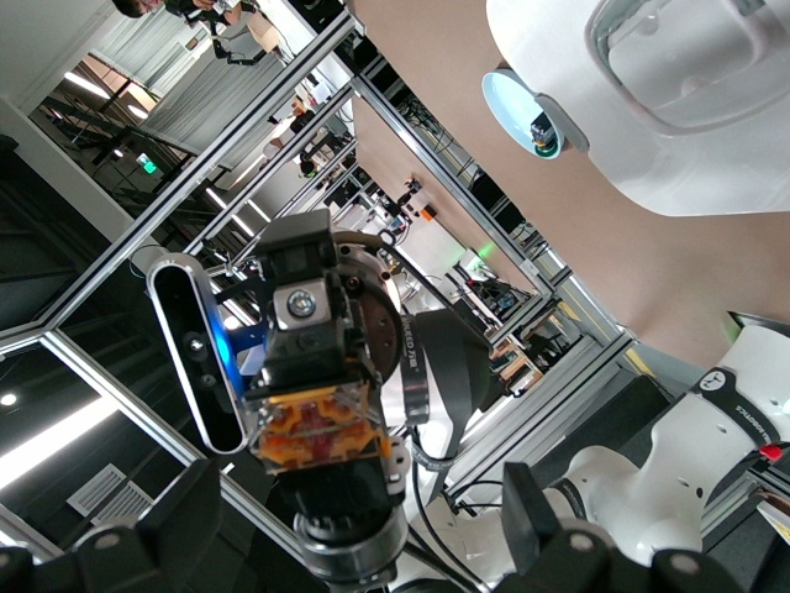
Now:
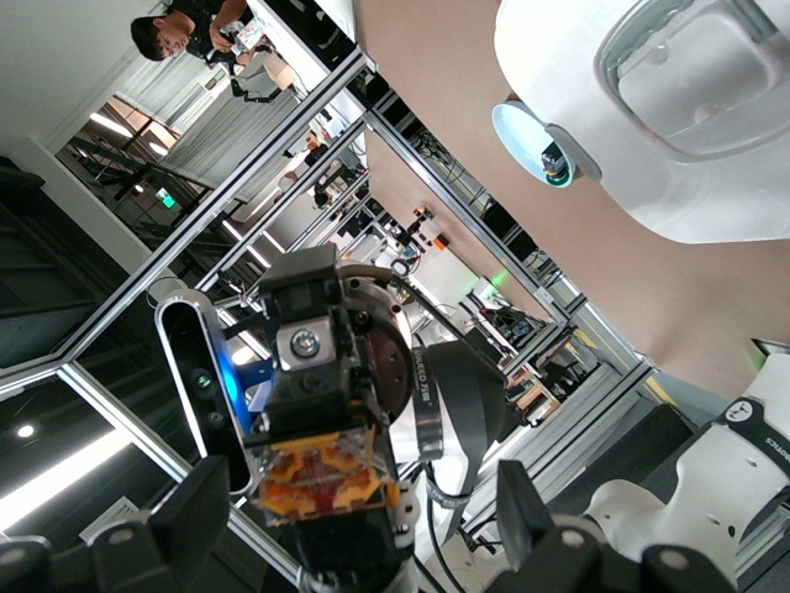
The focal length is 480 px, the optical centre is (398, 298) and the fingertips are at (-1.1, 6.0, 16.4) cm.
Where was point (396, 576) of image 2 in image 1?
[387, 522]
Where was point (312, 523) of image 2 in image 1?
[310, 471]
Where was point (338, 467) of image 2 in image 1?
[335, 419]
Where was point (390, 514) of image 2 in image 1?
[383, 463]
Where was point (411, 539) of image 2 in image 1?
[402, 487]
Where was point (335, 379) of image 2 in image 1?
[331, 337]
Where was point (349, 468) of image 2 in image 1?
[345, 420]
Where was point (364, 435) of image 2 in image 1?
[360, 389]
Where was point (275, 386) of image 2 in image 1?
[273, 344]
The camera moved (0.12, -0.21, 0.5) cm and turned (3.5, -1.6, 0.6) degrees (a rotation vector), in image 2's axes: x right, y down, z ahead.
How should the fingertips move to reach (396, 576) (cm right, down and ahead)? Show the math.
Match in image 1: (387, 522)
Lens distortion: small, but there's too little parallax to triangulate reliably
Depth ≈ 17.6 cm
Right of the camera = (x − centre x) × depth ÷ focal length = (396 − 398) × 17.6 ÷ 480 = -0.1 cm
Down from the camera = (y − centre y) × depth ÷ focal length = (576 − 298) × 17.6 ÷ 480 = 10.2 cm
From the fingertips = (right, down, depth) − fingertips = (-0.1, 10.2, 17.6) − (-1.1, 6.0, 16.4) = (1.0, 4.2, 1.2) cm
Between the fingers? no
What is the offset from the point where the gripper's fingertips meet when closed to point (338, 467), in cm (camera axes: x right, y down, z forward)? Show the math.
Match in image 1: (335, 419)
Lens distortion: small, but there's too little parallax to triangulate reliably
Depth ≈ 16.0 cm
Right of the camera = (x − centre x) × depth ÷ focal length = (338 − 398) × 16.0 ÷ 480 = -2.0 cm
Down from the camera = (y − centre y) × depth ÷ focal length = (467 − 298) × 16.0 ÷ 480 = 5.6 cm
From the fingertips = (right, down, depth) − fingertips = (-2.0, 5.6, 16.0) − (-1.1, 6.0, 16.4) = (-0.9, -0.4, -0.4) cm
Between the fingers? yes
